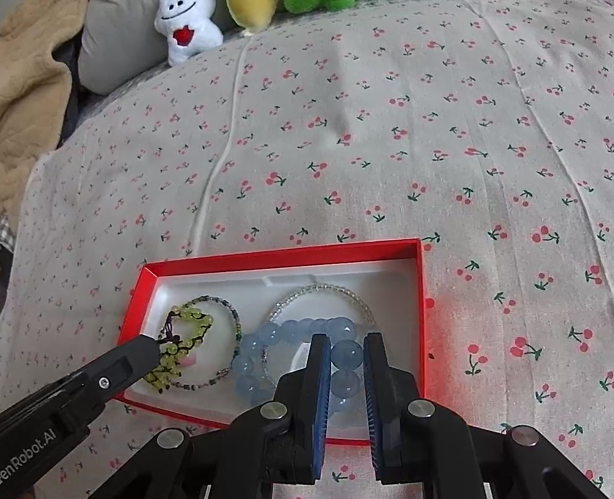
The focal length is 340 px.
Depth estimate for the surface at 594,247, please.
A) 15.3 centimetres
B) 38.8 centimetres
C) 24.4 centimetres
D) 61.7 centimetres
A) 15.3 centimetres
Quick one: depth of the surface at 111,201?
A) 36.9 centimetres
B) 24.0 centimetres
A) 36.9 centimetres
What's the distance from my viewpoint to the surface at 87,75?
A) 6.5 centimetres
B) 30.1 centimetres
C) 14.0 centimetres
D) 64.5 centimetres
D) 64.5 centimetres
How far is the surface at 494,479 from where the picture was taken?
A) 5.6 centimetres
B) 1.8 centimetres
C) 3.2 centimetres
A) 5.6 centimetres
